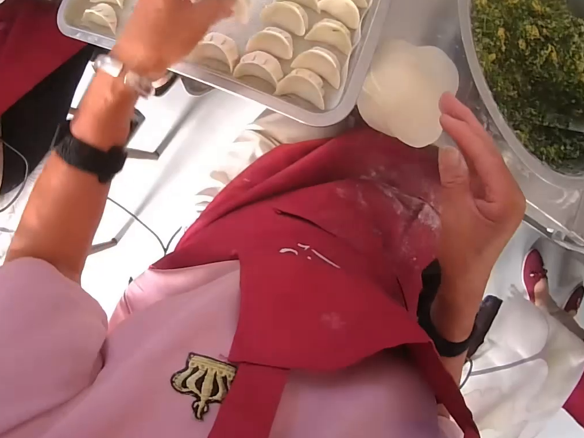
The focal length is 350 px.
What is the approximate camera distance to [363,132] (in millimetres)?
483

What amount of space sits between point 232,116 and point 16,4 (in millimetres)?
607

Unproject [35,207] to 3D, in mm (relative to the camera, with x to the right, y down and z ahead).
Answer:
(-199, -3, 224)

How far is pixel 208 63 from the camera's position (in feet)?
1.16

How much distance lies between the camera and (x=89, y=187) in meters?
0.24

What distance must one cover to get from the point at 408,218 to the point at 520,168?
167mm

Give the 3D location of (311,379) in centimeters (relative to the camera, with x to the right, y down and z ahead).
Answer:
(1.6, 10.0, 20.4)

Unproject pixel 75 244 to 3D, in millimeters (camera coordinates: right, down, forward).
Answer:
(-179, 27, 257)

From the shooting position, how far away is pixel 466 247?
238 mm

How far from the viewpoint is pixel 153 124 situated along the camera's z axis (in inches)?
38.77

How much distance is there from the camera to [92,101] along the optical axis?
0.21 metres

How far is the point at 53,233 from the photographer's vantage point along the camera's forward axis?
235mm

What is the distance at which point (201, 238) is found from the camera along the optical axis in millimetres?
383

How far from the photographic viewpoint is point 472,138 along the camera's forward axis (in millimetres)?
227
